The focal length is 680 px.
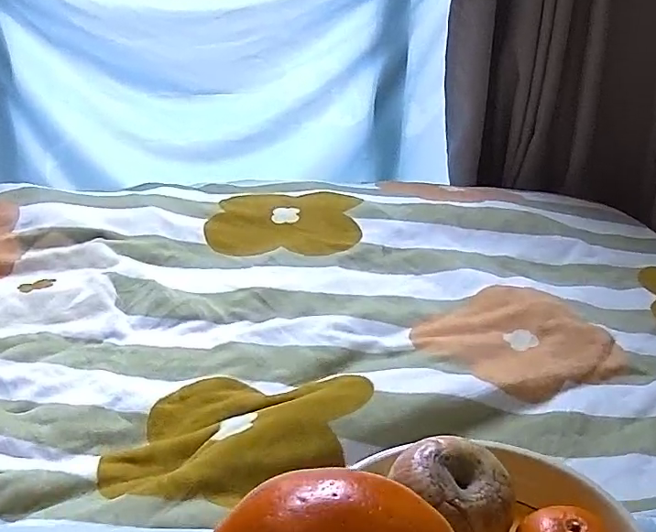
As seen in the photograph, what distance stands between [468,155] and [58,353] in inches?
40.66

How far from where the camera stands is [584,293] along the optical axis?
3.340ft

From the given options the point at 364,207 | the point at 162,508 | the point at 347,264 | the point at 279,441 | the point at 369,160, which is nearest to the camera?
the point at 162,508

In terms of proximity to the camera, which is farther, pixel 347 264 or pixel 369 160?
pixel 369 160

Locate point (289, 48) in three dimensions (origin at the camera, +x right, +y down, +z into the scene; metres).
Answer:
(-0.088, -0.504, 1.510)

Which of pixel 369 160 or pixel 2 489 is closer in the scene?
pixel 2 489

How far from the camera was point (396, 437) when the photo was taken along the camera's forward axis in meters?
0.694

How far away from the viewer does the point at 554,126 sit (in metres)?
1.475

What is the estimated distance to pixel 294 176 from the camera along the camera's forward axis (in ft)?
5.300

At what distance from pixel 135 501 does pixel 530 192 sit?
108.1cm

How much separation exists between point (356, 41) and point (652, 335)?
3.107ft

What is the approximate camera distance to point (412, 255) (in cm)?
108.0

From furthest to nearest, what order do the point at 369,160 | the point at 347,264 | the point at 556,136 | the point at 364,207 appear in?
1. the point at 369,160
2. the point at 556,136
3. the point at 364,207
4. the point at 347,264

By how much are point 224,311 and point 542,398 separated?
0.438 m

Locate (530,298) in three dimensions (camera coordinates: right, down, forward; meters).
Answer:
(0.294, 0.041, 0.970)

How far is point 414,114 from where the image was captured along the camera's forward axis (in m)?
1.603

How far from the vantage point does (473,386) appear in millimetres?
769

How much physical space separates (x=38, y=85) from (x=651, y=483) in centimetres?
147.6

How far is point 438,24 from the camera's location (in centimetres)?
149.6

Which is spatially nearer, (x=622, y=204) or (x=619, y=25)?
(x=619, y=25)

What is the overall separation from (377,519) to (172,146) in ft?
5.002

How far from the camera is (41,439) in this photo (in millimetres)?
703

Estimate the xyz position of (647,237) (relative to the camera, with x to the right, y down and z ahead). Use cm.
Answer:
(63.2, -8.3, 126.7)
